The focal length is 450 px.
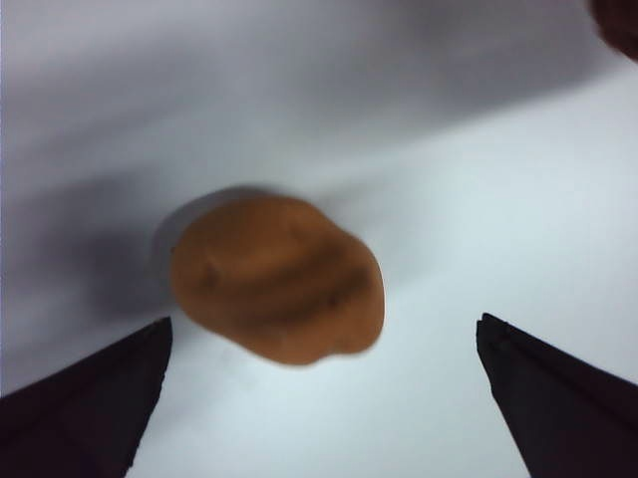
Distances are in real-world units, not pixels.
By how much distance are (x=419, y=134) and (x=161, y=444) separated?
199 mm

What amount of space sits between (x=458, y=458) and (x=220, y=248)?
7.41 inches

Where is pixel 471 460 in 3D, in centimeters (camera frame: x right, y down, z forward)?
(8.3, 12.7, 26.1)

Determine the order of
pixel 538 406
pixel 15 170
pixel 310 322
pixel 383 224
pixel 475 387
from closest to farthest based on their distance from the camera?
pixel 538 406, pixel 310 322, pixel 15 170, pixel 383 224, pixel 475 387

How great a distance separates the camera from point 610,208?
272 mm

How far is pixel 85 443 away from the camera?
9.0cm

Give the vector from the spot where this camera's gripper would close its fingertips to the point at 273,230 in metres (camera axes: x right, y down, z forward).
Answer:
(-0.020, -0.030, 0.042)

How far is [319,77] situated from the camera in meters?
0.233

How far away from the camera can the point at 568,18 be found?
259 mm

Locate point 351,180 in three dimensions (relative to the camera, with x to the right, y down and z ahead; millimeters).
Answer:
(13, -31, 234)

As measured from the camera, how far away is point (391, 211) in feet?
0.783

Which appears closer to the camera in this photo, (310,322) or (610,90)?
(310,322)

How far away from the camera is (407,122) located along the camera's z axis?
240 millimetres

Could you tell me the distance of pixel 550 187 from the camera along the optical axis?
0.261 metres

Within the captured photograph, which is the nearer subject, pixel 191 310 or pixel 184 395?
pixel 191 310

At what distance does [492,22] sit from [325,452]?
0.248 m

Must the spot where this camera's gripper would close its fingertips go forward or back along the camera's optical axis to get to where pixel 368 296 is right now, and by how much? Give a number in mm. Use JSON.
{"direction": "forward", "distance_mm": 48}

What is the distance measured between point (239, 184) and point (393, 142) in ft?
0.272

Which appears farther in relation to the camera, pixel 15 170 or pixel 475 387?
pixel 475 387

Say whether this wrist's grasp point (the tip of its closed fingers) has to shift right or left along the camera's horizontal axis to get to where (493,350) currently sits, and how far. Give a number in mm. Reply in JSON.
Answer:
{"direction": "right", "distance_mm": 45}

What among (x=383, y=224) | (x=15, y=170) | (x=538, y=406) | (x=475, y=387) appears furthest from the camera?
(x=475, y=387)

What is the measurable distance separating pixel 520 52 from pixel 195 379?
9.63 inches

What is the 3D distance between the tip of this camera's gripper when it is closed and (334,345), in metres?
0.047

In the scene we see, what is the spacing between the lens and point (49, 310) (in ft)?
0.656

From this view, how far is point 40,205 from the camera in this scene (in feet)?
0.646

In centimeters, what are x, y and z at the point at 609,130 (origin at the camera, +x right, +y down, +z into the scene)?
(16.6, -6.4, 26.7)
